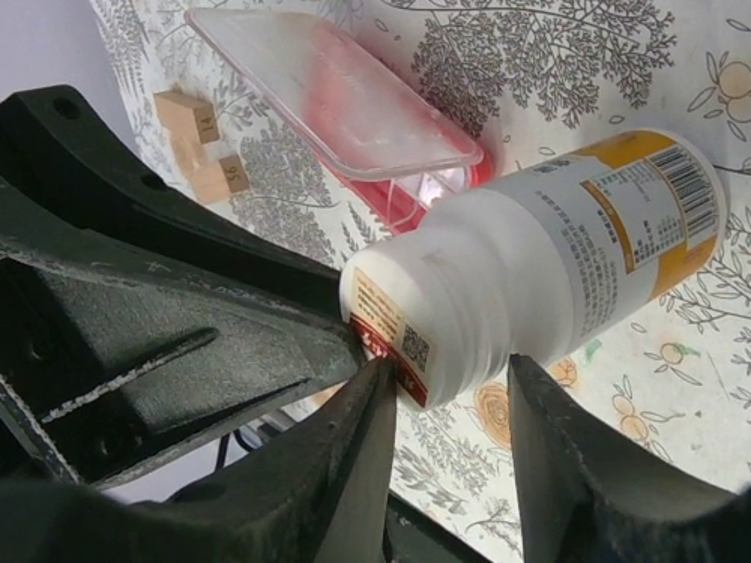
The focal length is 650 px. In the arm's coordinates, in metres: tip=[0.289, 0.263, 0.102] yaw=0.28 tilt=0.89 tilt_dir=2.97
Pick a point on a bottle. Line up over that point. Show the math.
Bottle: pixel (539, 254)
Spot straight below the gripper: (451, 367)
Offset right in the image ≈ 0.003 m
Offset up in the image ≈ 0.021 m
Image right, in the arm's axes = (cos(yaw), sin(yaw)) = (cos(0.28), sin(0.28)) = (0.961, 0.276)
Image up, in the arm's axes = (-sin(yaw), cos(yaw)) = (-0.276, 0.961)
Move = offset right * image right + offset up * image up = 0.003 * (0.961, 0.276) + 0.021 * (-0.276, 0.961) = (-0.003, 0.021) m
New position = tip + move = (0.289, 0.263) + (-0.003, 0.021) = (0.286, 0.284) m
Length of the move = sqrt((-0.003)^2 + 0.021^2) = 0.021 m
Lined up before the move (within 0.02 m)? 0.021 >= 0.02, so no
